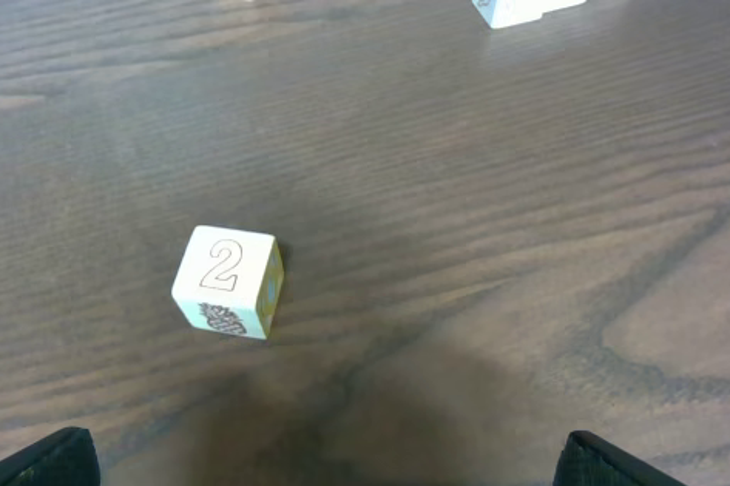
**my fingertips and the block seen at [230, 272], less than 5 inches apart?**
yes

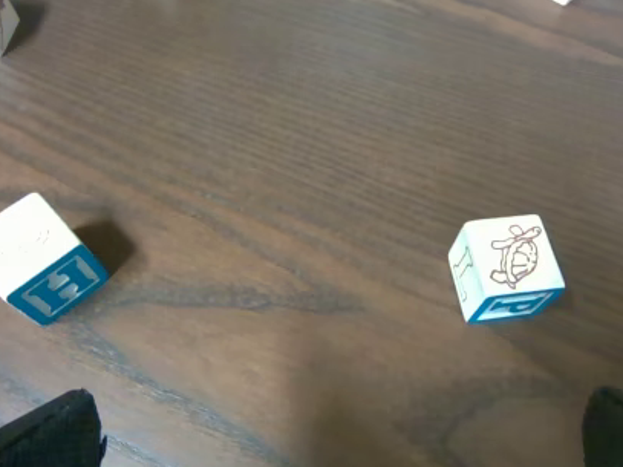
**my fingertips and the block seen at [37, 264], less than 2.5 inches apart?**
no

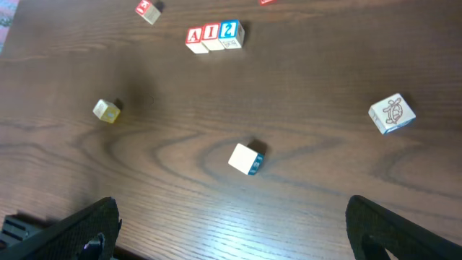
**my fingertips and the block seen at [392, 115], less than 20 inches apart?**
yes

